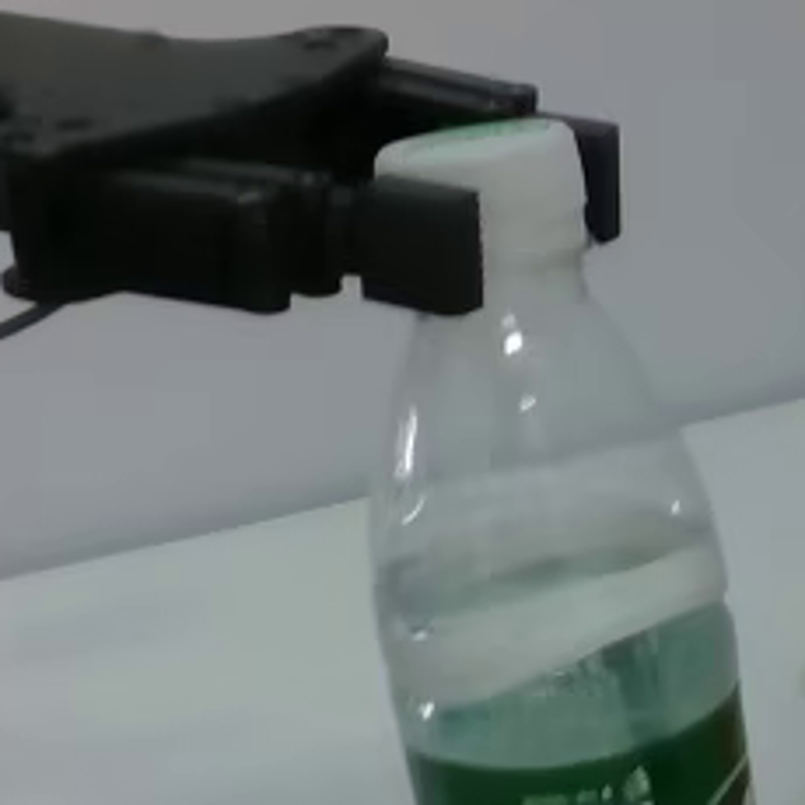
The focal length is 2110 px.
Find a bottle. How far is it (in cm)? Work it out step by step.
Position in the image: (544, 547)
Opposite edges: (392, 688), (734, 635)
Size in the image = sqrt((734 - 392)^2 + (688 - 635)^2) = 346 px
Actual size: about 5.8 cm
Depth = focal length * actual size / size in the image = 2110 * 5.8 / 346 = 35.4 cm
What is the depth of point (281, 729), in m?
0.64
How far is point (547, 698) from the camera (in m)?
0.34
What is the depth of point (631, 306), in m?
0.92
